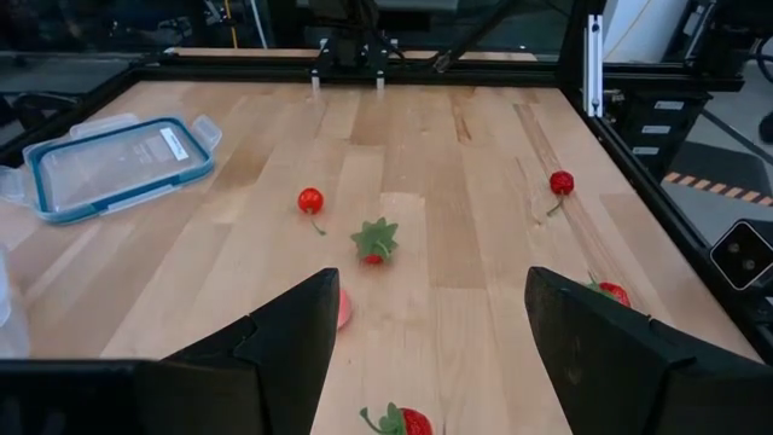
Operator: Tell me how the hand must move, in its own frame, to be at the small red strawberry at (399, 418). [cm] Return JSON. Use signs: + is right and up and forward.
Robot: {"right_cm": -0.5, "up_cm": -12.5, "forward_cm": 7.4}
